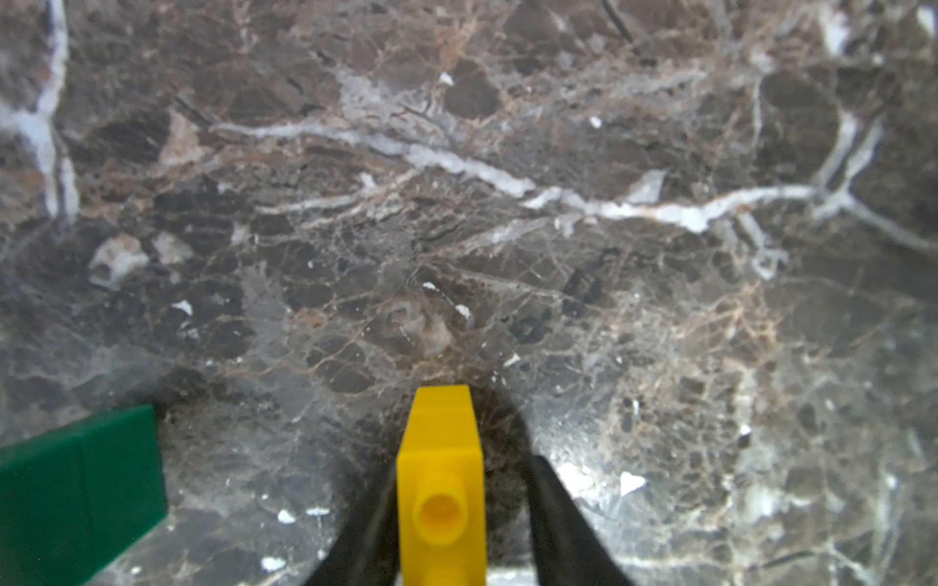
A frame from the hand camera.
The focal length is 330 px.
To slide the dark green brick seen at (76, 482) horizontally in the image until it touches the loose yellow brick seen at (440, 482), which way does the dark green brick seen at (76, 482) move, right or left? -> Right
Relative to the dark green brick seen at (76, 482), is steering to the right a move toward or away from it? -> Away from
